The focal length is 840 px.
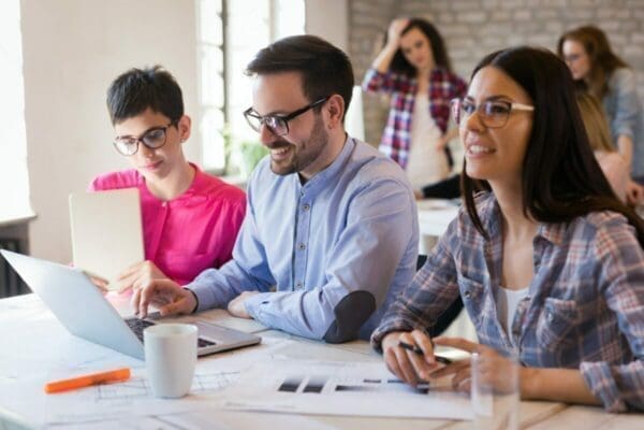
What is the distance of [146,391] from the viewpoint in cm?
139

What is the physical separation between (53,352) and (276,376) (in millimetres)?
484

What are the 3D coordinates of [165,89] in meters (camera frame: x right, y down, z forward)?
(-0.42, -0.34, 2.28)

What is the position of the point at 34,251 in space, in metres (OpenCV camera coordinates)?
(-1.26, 0.16, 3.71)

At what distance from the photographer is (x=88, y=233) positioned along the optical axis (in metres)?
2.05

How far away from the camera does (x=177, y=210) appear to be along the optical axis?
2.29 m

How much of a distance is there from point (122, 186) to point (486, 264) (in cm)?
122

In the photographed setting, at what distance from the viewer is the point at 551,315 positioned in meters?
1.44

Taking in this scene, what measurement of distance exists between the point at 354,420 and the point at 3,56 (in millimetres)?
2882

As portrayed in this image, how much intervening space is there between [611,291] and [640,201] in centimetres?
248

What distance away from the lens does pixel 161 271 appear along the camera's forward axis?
2133 millimetres

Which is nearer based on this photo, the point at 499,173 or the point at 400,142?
the point at 499,173

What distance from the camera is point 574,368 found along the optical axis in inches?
56.7

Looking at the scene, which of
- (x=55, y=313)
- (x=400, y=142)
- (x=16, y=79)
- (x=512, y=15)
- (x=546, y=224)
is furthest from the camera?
(x=512, y=15)

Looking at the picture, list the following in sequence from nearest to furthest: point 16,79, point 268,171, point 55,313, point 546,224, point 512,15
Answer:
point 546,224 → point 55,313 → point 268,171 → point 16,79 → point 512,15

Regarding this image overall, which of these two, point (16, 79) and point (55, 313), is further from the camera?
point (16, 79)

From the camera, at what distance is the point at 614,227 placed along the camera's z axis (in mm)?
1386

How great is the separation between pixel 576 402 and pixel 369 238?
2.09 feet

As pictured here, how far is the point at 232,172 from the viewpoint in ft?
16.7

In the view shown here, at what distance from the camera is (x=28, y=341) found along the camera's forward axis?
5.65 ft

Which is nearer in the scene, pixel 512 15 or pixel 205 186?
pixel 205 186

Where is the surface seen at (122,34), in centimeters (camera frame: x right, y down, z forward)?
(-97, -88, 412)

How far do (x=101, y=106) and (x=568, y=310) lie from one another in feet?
9.94
